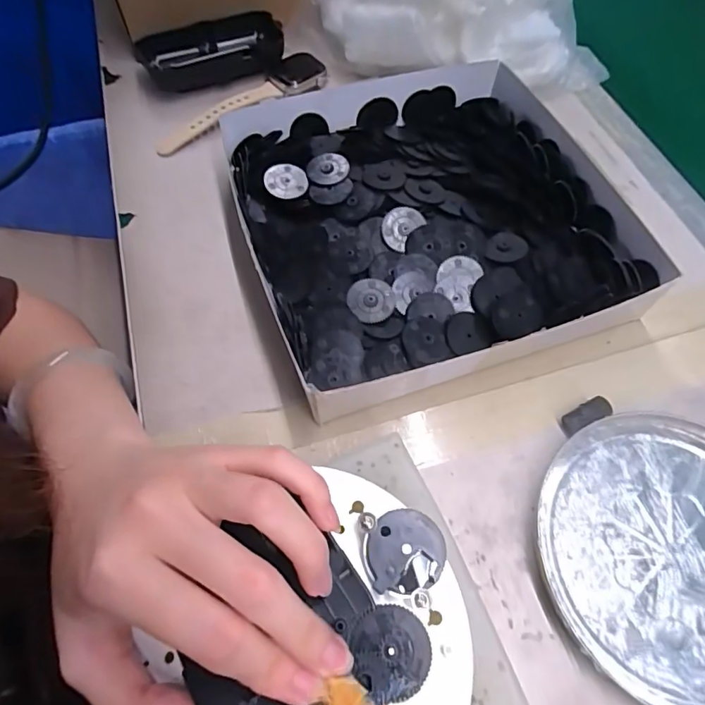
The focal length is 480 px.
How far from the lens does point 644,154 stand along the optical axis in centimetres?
35.4

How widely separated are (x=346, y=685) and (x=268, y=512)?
0.063 m

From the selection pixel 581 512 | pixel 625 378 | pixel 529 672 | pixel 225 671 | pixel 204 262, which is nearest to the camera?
pixel 225 671

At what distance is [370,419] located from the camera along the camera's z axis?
25.1cm

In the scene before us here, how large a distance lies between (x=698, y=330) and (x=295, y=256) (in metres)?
0.240

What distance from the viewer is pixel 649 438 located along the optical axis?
24.9cm

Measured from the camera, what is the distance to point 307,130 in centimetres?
32.3

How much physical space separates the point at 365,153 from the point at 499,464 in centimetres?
21.2

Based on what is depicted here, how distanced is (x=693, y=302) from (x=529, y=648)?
8.67 inches

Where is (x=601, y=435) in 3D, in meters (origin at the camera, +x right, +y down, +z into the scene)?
(0.130, 0.043, 0.250)

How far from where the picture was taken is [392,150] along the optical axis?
1.033ft

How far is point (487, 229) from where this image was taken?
0.289 m

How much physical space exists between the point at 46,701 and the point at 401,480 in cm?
24.2

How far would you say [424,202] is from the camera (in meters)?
0.289

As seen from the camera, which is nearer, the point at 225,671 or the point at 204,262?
the point at 225,671

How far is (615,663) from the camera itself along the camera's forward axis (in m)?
0.201

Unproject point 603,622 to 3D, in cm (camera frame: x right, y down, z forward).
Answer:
(11.0, 11.8, 21.0)

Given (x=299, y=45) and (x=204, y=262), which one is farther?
(x=299, y=45)

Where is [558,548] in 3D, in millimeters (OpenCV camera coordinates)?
(96, 92, 224)

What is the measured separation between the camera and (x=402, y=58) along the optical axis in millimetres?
354

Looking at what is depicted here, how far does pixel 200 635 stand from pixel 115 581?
2.8cm

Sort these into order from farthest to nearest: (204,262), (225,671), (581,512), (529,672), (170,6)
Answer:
1. (170,6)
2. (204,262)
3. (581,512)
4. (529,672)
5. (225,671)

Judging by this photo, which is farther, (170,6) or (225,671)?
(170,6)
